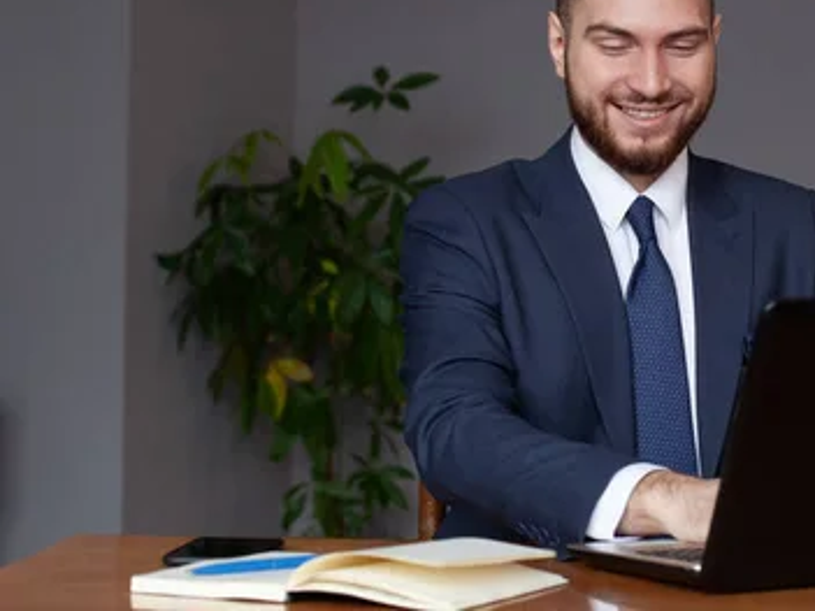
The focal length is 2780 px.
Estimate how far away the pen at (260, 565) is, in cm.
210.1
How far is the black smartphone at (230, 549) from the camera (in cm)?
221.5
